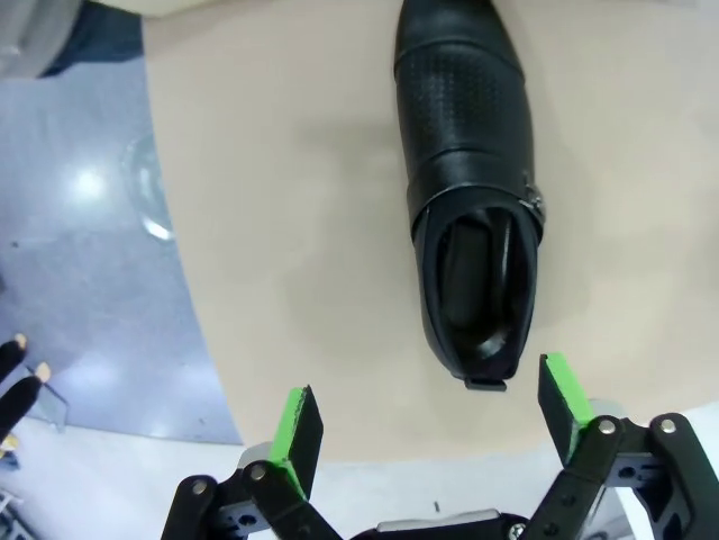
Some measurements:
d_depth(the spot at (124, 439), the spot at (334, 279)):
1.40 metres
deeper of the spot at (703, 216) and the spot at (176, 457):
The spot at (176, 457)
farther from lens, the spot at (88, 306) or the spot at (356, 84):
The spot at (88, 306)
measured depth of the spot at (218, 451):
1.65 metres
